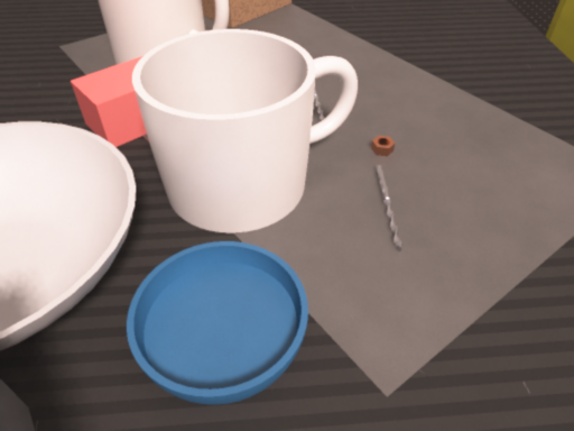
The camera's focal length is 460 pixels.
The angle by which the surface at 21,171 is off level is 47°.
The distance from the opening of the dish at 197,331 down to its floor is 1.1cm.
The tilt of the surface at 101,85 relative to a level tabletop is 0°.
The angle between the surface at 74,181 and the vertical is 46°.
